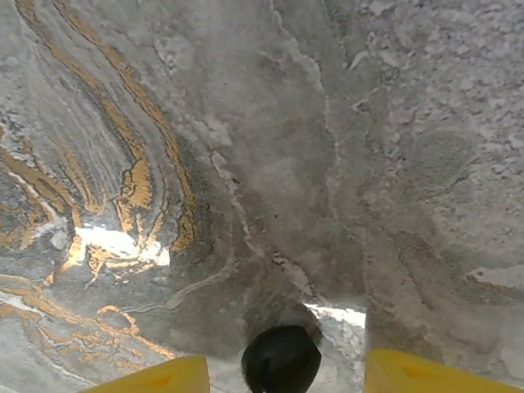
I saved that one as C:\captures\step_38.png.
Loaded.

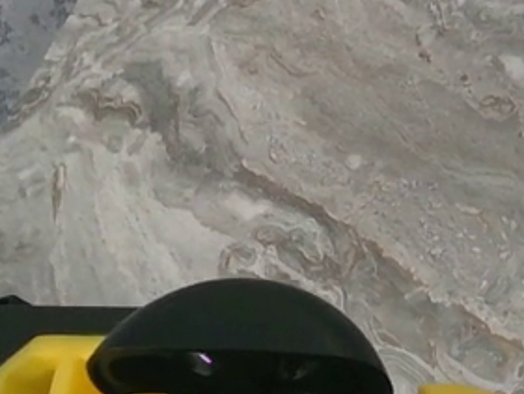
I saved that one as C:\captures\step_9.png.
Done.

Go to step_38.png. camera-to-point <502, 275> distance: 8.4 cm.
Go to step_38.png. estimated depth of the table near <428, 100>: 7.6 cm.
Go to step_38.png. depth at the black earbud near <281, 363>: 9.0 cm.
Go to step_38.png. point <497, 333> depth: 8.8 cm.
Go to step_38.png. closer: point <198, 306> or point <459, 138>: Point <459, 138>.
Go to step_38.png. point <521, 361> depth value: 9.0 cm.
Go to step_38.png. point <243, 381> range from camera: 10.2 cm.
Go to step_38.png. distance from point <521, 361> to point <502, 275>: 2.1 cm.
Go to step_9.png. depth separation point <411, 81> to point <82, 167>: 13.2 cm.
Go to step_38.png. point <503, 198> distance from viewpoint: 7.9 cm.
